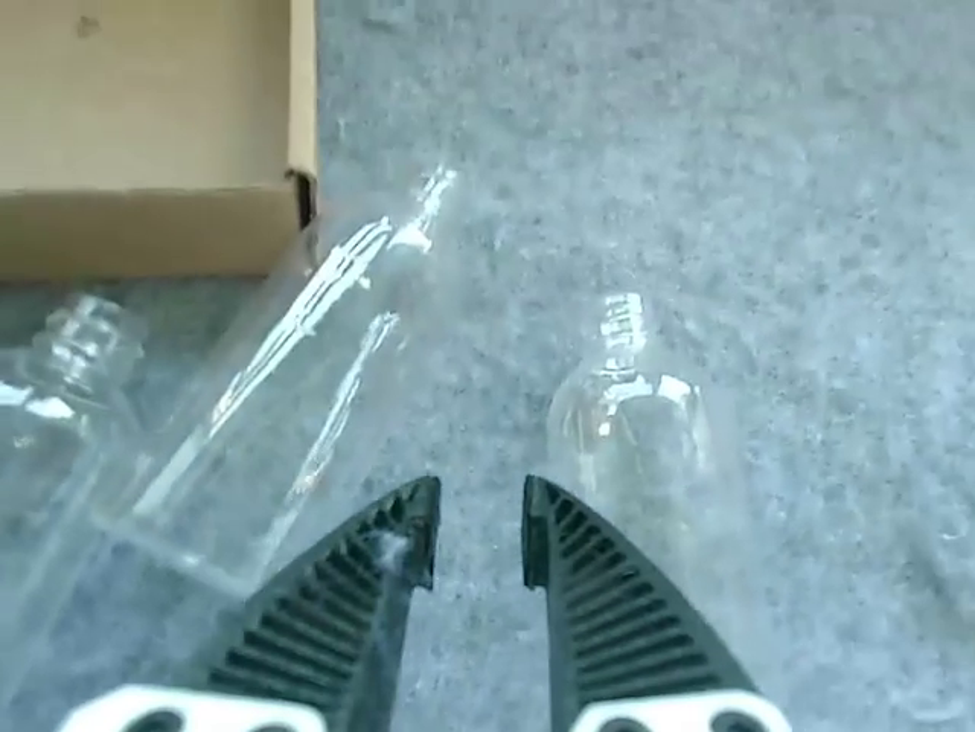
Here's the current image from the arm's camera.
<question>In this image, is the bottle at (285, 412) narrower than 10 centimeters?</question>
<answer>Yes.</answer>
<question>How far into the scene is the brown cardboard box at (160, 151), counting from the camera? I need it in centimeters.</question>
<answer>Roughly 19.4 centimeters.</answer>
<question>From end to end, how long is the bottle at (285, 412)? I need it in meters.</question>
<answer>Best guess, 0.127 meters.</answer>
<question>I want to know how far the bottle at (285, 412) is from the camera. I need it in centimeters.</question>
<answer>16.9 centimeters from the camera.</answer>
